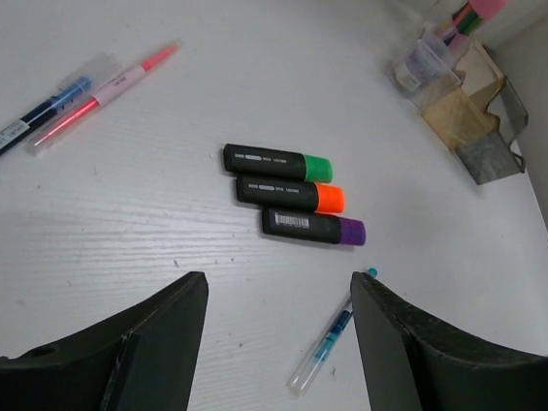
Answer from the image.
Q1. Which should a helper touch first if told to work through the objects from left to right in this photo, the thin blue-white pen at <327, 337> or the dark blue pen at <28, 121>?
A. the dark blue pen
B. the thin blue-white pen
A1. A

Q2. If this photo were flipped upside down, would the orange marker at <288, 194> appear below the thin blue-white pen at <327, 337>?
A. yes
B. no
A2. A

Q3. Which of right or left would make the claim 'the pink-red pen at <106, 92> isn't on the gripper's ___' the truth, judging by the camera view?
A. left
B. right
A3. B

Q4. If a hand at the photo's centre reaches for the dark blue pen at <28, 121>, does it go left or right?
A. left
B. right
A4. A

Q5. If this photo were mirrored left-to-right, would the thin blue-white pen at <327, 337> appear on the right or left of the pink-red pen at <106, 92>?
A. left
B. right
A5. A

Q6. Scanning this photo from top to bottom, which do you reach first, the pink-red pen at <106, 92> or the green marker at <275, 162>?
A. the green marker
B. the pink-red pen
A6. B

